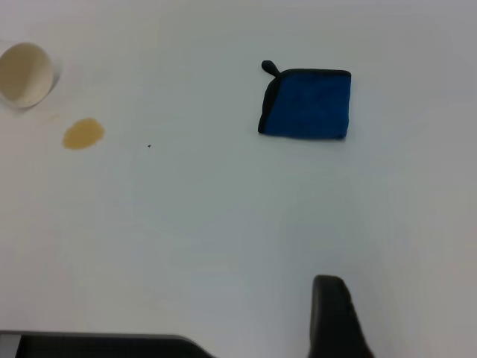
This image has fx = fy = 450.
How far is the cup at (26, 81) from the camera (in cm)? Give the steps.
Real span ≈ 8.9 cm
Edges: (26, 42), (26, 107)
Apparent span = 107 − 42 = 65 px
Distance = focal length × real span ÷ apparent span = 450 × 8.9 ÷ 65 = 61.6 cm
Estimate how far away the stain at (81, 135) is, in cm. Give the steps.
Real span ≈ 5.4 cm
Edges: (66, 147), (98, 123)
Apparent span = √((98 − 66)² + (147 − 123)²) = 40 px
Distance = focal length × real span ÷ apparent span = 450 × 5.4 ÷ 40 = 60.8 cm
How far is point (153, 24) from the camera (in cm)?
72.9
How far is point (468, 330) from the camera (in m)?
0.45
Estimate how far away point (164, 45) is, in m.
0.70
